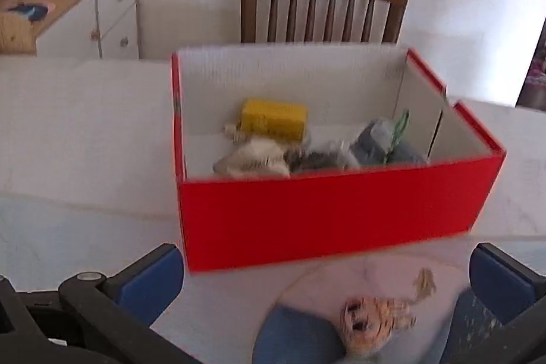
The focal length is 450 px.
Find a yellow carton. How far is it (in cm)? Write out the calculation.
Position in the image: (272, 116)
Endpoints: (238, 115), (306, 125)
Size in the image = √((306 − 238)² + (125 − 115)²) = 69 px
Actual size ≈ 7.5 cm
Depth = focal length × actual size ÷ size in the image = 450 × 7.5 ÷ 69 = 48.9 cm
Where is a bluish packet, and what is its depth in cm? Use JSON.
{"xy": [380, 137], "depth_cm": 45.2}
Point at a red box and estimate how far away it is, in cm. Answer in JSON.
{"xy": [332, 209], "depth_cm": 34.5}
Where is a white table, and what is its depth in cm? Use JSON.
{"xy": [34, 161], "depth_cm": 43.1}
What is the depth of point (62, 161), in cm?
44.1
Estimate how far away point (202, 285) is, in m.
0.348
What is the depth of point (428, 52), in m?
1.377
